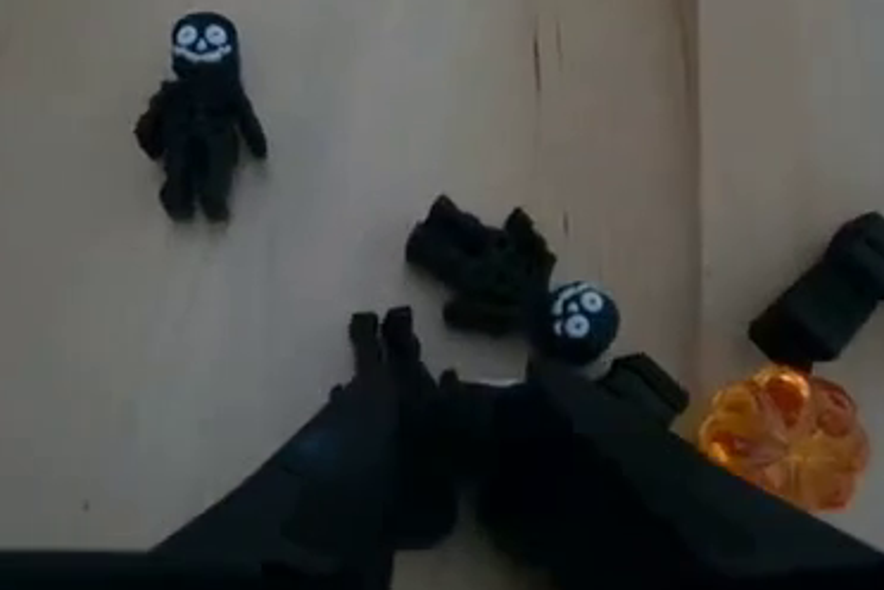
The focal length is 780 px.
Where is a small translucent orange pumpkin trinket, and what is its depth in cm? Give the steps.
Pixel: (780, 434)
Opposite edges: (716, 397), (864, 466)
Size in the image = √((864 - 716)² + (466 - 397)²) = 163 px
Actual size ≈ 2.3 cm
Distance from the camera = focal length × actual size / size in the image = 780 × 2.3 / 163 = 11.0 cm
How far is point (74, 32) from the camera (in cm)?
13.9
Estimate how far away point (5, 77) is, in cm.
13.5
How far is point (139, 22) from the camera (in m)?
0.14
